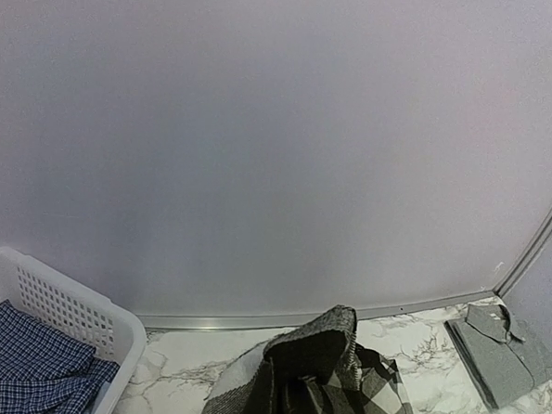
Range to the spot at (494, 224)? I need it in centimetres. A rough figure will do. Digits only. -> 51
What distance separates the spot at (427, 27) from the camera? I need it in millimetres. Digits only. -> 279
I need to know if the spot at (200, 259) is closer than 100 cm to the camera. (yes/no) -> Yes.
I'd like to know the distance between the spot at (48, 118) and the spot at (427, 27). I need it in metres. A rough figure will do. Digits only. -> 0.41
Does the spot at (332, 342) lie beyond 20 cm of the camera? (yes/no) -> No.
